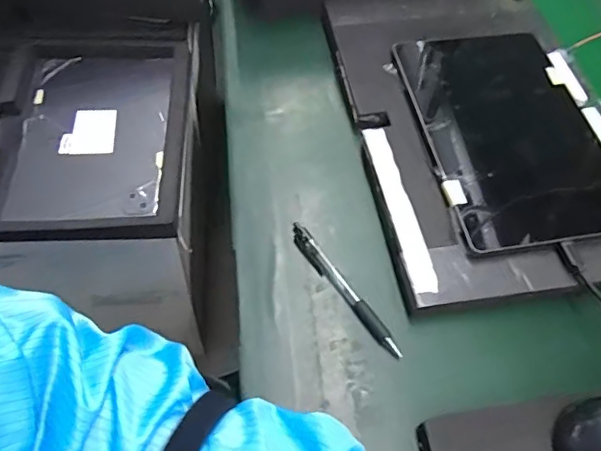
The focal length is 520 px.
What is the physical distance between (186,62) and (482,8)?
0.39 m

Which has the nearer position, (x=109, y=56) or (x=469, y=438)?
(x=469, y=438)

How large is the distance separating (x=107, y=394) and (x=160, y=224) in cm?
27.2

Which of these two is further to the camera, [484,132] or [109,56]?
[109,56]

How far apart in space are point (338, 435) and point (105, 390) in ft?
0.47

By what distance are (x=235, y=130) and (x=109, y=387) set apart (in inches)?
10.76

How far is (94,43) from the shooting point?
2.236 feet

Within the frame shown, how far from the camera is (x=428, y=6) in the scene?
0.59 m

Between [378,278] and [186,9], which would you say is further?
[186,9]

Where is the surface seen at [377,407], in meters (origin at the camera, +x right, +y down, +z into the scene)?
(0.059, 0.136, 0.400)

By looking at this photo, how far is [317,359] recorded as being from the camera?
41.6 cm

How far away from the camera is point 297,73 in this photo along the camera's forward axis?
56.7 cm

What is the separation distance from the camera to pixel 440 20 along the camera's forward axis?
0.58 m

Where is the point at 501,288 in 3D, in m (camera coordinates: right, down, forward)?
(0.166, 0.051, 0.425)

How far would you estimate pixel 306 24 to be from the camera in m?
0.58

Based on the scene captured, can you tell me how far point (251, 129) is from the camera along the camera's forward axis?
514 millimetres

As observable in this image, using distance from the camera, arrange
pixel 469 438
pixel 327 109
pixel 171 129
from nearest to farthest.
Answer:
pixel 469 438
pixel 327 109
pixel 171 129

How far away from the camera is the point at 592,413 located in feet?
1.18

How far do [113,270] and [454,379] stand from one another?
1.636 ft

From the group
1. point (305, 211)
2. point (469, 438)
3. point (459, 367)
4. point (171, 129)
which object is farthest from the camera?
point (171, 129)

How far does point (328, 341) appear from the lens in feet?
1.38

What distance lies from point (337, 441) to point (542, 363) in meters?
0.19

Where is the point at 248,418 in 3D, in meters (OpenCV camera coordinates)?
(-0.032, 0.122, 0.339)
